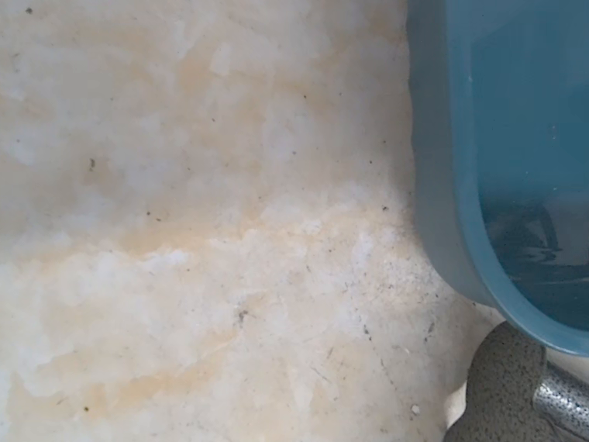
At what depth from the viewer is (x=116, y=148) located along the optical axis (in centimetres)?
19.7

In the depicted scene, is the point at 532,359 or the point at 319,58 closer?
the point at 532,359

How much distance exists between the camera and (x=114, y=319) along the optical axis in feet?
0.633

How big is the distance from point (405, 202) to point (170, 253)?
98 mm

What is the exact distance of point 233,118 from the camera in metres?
0.207

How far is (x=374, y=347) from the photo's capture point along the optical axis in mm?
213

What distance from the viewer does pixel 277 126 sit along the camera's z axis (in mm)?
210

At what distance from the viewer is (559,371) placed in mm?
197

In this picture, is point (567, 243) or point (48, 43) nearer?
point (48, 43)

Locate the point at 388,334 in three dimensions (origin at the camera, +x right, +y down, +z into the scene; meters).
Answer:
(0.040, 0.045, 0.214)

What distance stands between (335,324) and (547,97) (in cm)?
13.8

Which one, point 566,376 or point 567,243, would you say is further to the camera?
point 567,243

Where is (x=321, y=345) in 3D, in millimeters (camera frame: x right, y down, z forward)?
(12, 48, 208)

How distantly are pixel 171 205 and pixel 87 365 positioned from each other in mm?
61

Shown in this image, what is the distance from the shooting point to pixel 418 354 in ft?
0.710

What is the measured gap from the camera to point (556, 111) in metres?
0.234

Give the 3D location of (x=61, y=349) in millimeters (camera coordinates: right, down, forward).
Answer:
(-82, 43, 189)

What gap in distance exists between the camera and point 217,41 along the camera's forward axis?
0.680 ft

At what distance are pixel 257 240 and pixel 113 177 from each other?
0.057 meters

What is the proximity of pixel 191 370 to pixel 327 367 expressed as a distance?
53mm

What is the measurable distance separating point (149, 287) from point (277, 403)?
6.5cm
